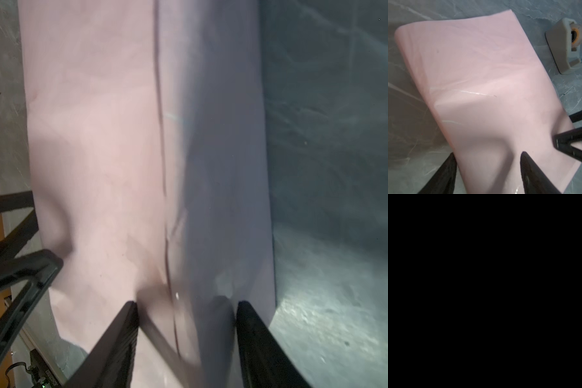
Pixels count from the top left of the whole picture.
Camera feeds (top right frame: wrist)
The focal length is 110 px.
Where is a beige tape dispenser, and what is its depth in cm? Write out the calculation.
Position in the image: (563, 45)
Edge pixels: (559, 20), (578, 68)
Span in pixels = √((578 − 559)² + (68 − 20)²) = 52 px
True span ≈ 11.5 cm
Distance from the camera = focal length × true span ÷ span in pixels = 110 × 11.5 ÷ 52 = 24.3 cm
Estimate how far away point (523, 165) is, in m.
0.09
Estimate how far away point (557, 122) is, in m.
0.13
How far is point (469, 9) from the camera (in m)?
0.23
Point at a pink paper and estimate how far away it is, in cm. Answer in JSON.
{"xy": [480, 76], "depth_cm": 11.3}
